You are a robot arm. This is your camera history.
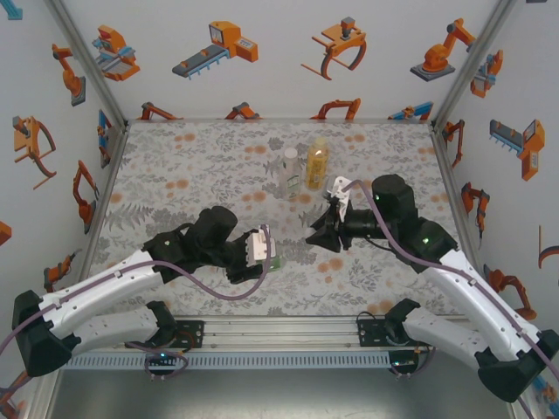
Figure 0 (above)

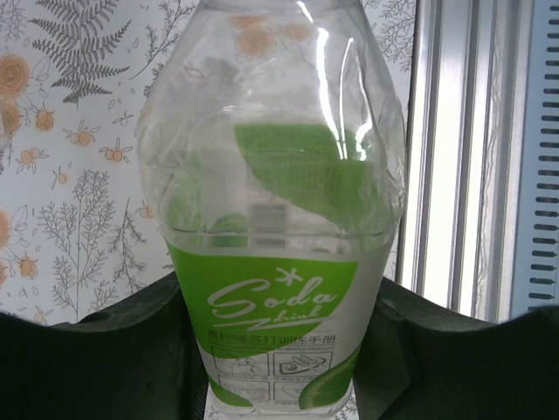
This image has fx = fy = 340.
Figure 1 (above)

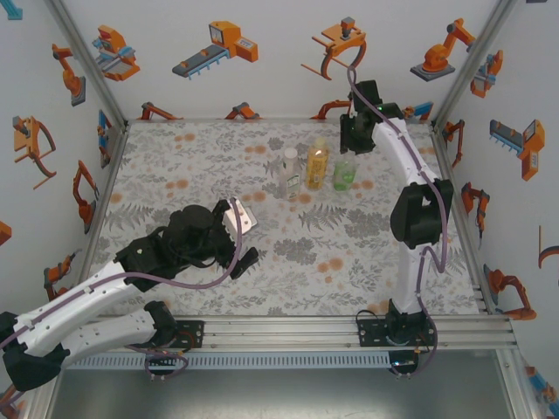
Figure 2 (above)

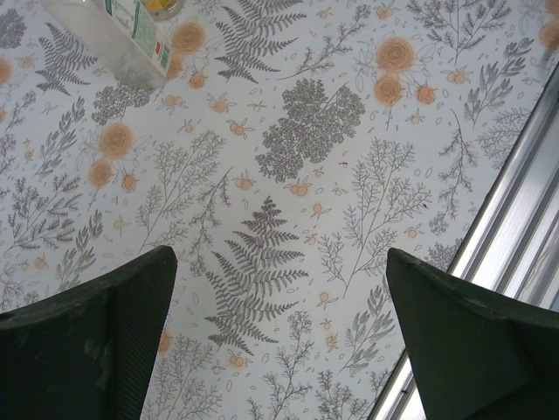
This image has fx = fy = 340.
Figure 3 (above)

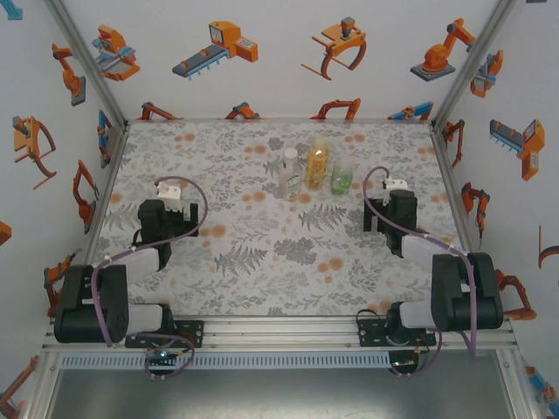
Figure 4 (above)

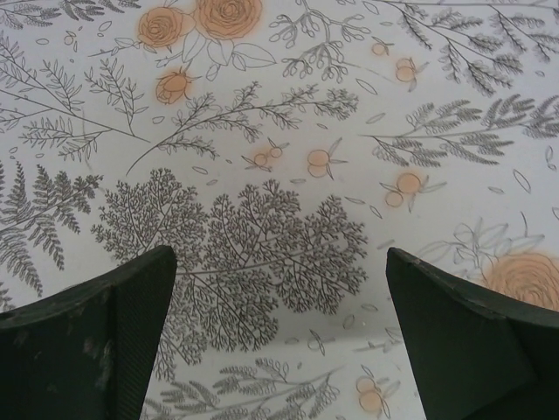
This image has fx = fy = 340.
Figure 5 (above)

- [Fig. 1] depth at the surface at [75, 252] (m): 0.316
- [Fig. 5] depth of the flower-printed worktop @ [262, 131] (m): 0.186
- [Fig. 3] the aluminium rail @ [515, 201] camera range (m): 0.331
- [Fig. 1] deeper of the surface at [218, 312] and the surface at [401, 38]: surface at [401, 38]
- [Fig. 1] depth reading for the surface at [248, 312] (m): 0.077
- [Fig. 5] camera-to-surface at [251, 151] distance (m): 0.185
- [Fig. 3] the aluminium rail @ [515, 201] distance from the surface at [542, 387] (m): 0.329
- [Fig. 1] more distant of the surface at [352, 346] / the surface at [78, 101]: surface at [78, 101]
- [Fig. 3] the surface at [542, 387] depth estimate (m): 0.062
